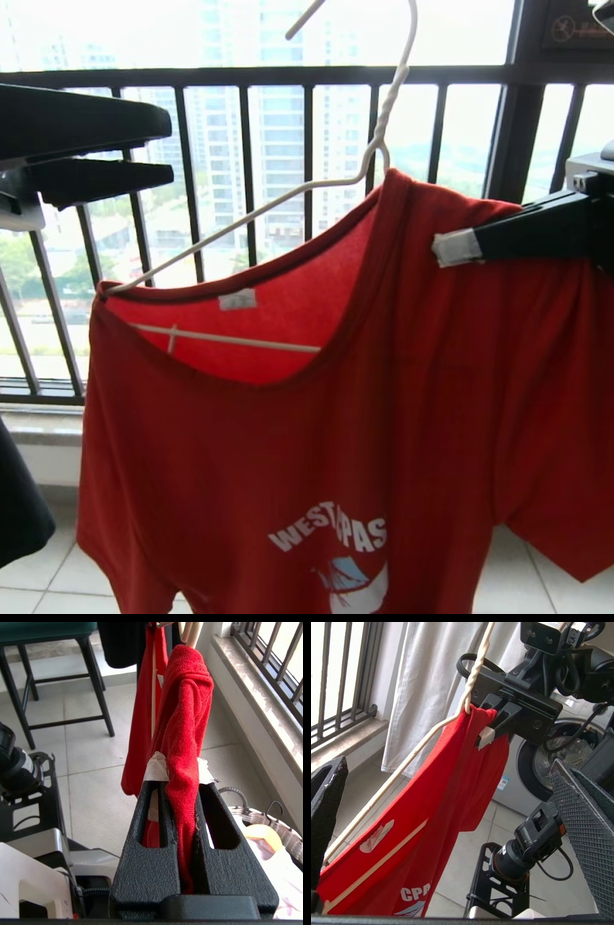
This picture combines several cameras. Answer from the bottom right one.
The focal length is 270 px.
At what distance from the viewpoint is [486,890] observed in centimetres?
68.3

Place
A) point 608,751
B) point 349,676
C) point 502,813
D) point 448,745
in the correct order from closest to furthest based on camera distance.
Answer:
point 448,745 → point 608,751 → point 349,676 → point 502,813

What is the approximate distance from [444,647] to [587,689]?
586 millimetres

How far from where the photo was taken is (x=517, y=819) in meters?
1.742

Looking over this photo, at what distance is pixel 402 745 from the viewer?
1.001 metres

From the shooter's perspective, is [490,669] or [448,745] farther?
[490,669]

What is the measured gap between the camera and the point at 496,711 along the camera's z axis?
0.974 ft

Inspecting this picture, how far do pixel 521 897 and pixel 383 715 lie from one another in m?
1.340

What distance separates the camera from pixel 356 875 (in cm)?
19.6

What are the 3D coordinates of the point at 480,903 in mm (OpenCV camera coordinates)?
(40, 308, 650)

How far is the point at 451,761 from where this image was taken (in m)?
0.245

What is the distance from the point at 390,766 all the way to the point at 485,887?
55.4cm

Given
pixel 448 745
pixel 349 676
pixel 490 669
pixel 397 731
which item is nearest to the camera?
pixel 448 745

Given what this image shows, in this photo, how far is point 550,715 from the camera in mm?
314

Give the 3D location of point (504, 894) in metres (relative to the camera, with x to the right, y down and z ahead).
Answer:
(0.108, 0.316, 0.726)

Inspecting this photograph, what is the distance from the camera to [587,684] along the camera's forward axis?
1.290 feet

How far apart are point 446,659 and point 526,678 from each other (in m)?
0.631

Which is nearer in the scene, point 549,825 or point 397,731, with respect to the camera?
point 549,825

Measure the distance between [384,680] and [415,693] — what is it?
719mm

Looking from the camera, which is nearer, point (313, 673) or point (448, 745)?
point (448, 745)

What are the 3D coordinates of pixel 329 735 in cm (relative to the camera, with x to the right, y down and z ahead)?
(-61.6, -18.1, 120.8)

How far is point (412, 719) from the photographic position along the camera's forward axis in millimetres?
989

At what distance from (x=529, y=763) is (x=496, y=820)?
0.390 metres
